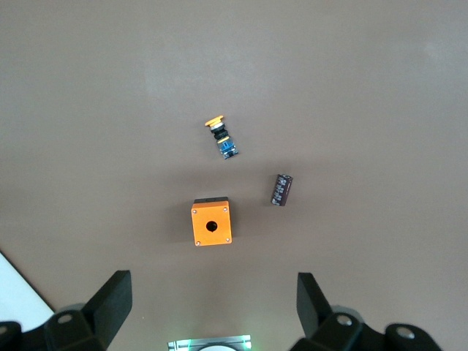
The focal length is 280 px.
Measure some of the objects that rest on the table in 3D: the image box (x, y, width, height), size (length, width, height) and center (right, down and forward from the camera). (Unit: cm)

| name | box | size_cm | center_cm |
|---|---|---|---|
| orange square box | [192, 197, 40, 49] | [8.1, 7.1, 6.2] | [-4.4, 8.8, 57.3] |

